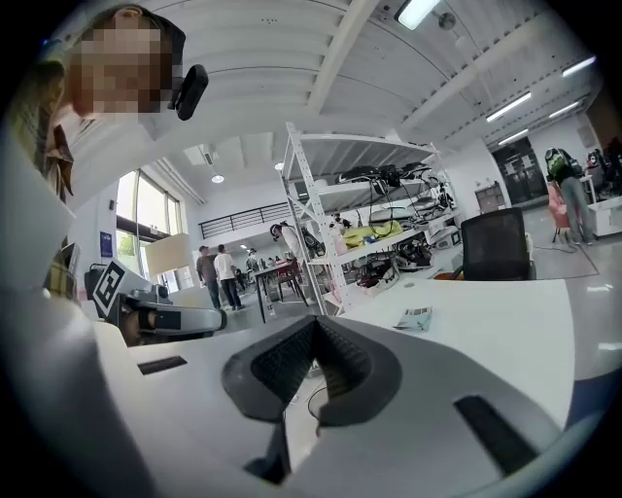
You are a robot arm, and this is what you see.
Distance between the point at column 223, row 144 and the packet near column 415, row 318 please
A: 2.8 metres
B: 0.6 metres
C: 1.3 metres
D: 6.1 metres
Answer: D: 6.1 metres
Find the depth of the packet near column 415, row 318.
A: 1.5 metres
B: 0.8 metres
C: 0.4 metres
Answer: C: 0.4 metres
is the point at column 246, row 197 more distant from the lens than the point at column 360, row 240
A: Yes
B: No
Answer: A: Yes
distance from camera to the point at column 223, row 144?
A: 7.5 metres
B: 2.0 metres
C: 14.4 metres
D: 3.9 metres
Answer: D: 3.9 metres
